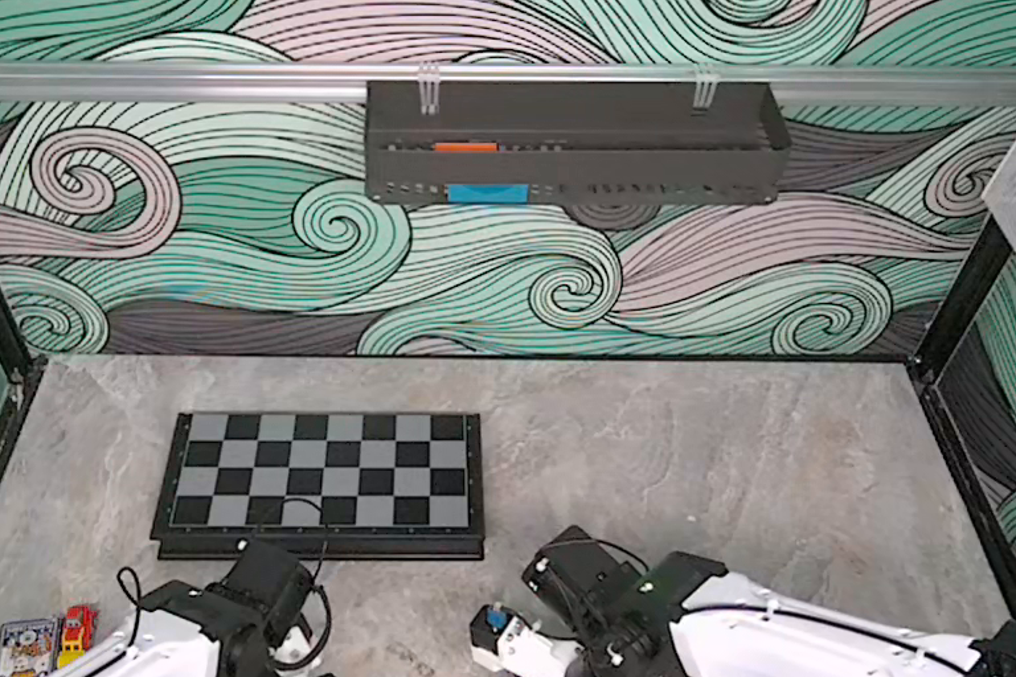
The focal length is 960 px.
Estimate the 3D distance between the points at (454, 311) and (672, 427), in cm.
30.7
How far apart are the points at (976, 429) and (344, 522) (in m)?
0.788
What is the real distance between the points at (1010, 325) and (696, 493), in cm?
41.6
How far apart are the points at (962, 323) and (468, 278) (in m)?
0.618
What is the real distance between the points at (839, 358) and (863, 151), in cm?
30.9
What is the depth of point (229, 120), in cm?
103.4
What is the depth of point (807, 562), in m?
1.044
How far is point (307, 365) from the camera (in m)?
1.236
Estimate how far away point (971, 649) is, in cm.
50.2
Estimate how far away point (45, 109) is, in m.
1.016
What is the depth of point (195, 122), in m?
1.034
